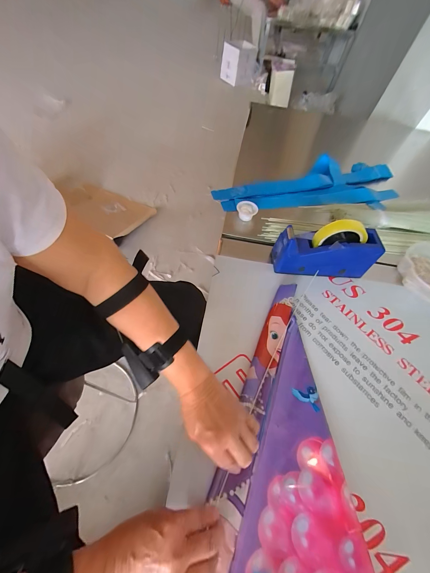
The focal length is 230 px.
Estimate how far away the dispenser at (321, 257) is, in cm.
48.6
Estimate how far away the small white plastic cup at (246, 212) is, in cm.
60.8
